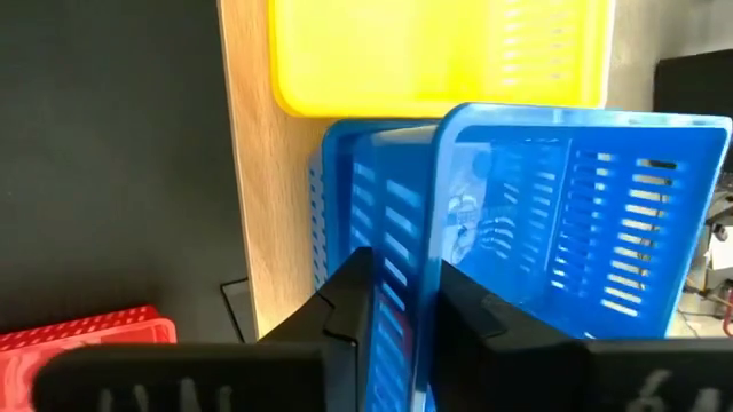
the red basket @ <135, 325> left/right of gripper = left
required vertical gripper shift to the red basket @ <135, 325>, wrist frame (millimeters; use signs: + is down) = 100
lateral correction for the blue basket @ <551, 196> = right
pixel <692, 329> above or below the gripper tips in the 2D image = below
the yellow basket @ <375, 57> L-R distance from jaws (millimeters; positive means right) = -6
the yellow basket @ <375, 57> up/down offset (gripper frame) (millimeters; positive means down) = -59
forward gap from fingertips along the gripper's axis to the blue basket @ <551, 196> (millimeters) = 78
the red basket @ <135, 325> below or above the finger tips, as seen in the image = below
